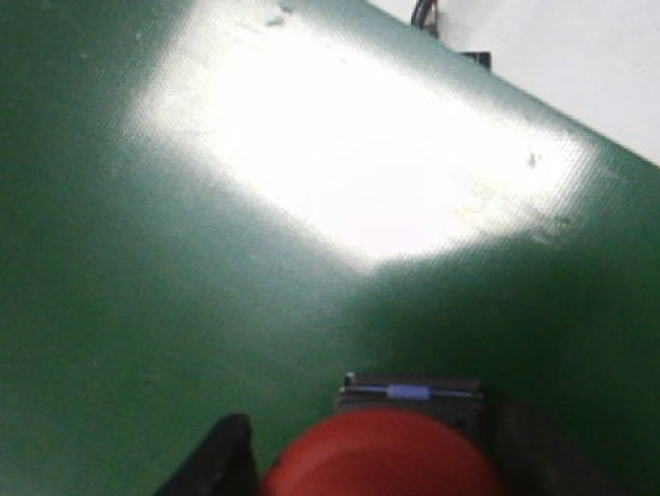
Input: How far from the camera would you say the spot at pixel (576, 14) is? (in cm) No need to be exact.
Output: The spot at pixel (576, 14) sits about 23 cm away.
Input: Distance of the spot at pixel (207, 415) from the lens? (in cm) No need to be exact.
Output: It's 17 cm away.
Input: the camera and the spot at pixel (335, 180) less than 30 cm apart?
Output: Yes.
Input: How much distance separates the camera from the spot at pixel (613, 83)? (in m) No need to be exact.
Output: Around 0.23 m.
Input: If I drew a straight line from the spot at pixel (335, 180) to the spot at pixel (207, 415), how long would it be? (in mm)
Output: Somewhere around 60 mm.
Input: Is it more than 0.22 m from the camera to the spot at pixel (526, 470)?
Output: No.
